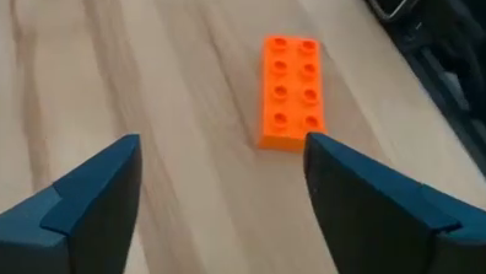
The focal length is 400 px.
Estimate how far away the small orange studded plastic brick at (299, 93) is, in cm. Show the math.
Real size ≈ 3.3 cm
Endpoints: (263, 92), (322, 95)
Apparent size = √((322 - 263)² + (95 - 92)²) = 59 px
Distance = focal length × real size / apparent size = 400 × 3.3 / 59 = 22.4 cm
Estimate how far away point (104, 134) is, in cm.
23.0
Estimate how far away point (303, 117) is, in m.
0.217
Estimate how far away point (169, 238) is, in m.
0.201
